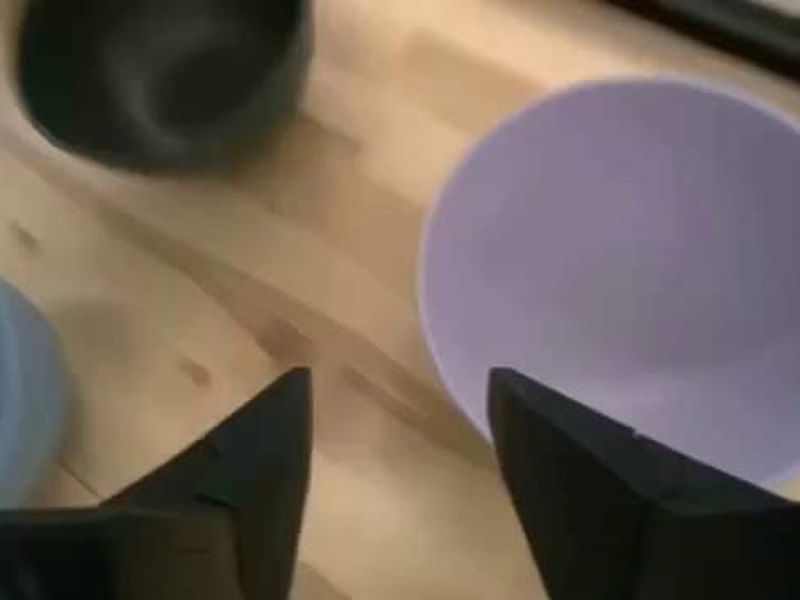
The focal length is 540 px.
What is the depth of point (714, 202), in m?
0.211
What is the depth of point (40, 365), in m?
0.244
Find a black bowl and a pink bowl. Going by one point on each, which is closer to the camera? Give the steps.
Black bowl: at (159, 80), depth ≈ 29.9 cm
Pink bowl: at (655, 255), depth ≈ 23.4 cm
Compare the depths: 23.4 < 29.9
Answer: pink bowl
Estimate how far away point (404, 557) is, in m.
0.245
